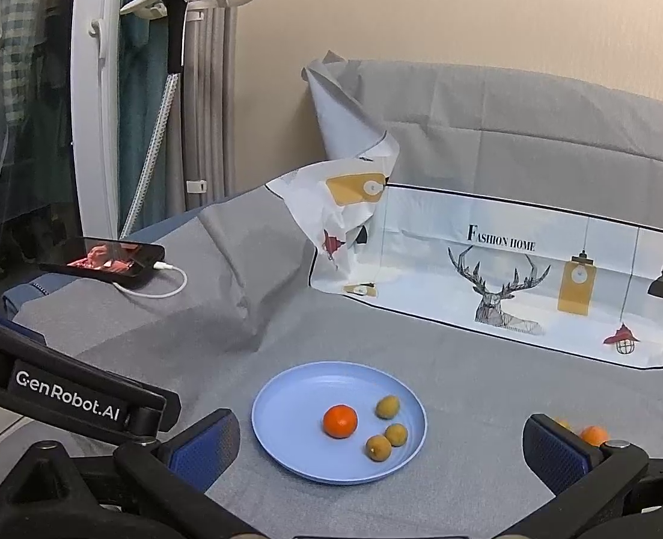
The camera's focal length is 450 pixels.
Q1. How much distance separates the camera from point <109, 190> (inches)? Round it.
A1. 44 in

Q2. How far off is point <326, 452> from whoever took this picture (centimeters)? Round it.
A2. 44 cm

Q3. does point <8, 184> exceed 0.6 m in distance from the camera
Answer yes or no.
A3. yes

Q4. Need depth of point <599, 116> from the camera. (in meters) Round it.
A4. 0.65 m

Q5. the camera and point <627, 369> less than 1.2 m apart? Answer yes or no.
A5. yes

